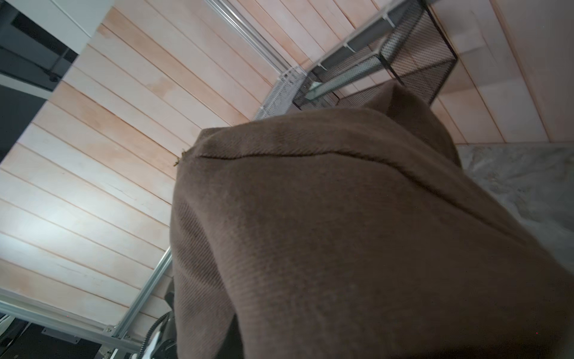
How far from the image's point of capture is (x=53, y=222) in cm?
60.4

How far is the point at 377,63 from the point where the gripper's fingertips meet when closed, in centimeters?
34.2

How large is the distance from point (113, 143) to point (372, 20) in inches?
29.13

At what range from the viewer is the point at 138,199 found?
2.154ft

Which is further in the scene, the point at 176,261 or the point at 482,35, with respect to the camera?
the point at 482,35

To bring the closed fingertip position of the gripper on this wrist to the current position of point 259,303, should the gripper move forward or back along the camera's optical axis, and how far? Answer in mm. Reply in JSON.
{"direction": "back", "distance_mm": 43}

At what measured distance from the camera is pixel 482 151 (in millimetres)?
465

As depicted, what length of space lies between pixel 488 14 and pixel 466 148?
0.946ft

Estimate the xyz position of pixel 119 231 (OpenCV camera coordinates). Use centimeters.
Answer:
(-49.9, 16.9, 65.4)

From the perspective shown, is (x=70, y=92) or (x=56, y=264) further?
(x=56, y=264)

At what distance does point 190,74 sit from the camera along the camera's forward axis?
0.65 metres

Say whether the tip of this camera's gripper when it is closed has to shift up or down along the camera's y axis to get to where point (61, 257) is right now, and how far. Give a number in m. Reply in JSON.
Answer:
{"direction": "down", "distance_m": 0.185}

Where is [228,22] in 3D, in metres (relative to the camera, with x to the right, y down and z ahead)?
(-0.144, -0.464, 0.648)

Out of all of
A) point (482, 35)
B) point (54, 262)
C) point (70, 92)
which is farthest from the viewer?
point (54, 262)

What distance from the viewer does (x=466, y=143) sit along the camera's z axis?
20.58 inches

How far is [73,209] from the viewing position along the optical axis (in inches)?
24.14

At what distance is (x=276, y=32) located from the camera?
0.63m

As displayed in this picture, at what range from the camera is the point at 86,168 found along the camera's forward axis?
1.998 feet

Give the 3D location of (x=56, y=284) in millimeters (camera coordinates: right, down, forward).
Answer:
(-679, 318, 627)

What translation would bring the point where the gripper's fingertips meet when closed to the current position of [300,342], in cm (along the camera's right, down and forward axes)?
(0.7, -1.5, -4.9)

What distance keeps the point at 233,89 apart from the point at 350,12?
39.7 centimetres

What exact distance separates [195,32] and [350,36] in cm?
47.9

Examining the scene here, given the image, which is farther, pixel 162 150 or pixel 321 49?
pixel 162 150

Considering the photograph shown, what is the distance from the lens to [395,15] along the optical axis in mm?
325

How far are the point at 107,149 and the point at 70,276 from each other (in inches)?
15.64

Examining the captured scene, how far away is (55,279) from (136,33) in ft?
2.47

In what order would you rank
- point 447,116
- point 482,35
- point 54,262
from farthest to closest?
point 54,262 > point 447,116 > point 482,35
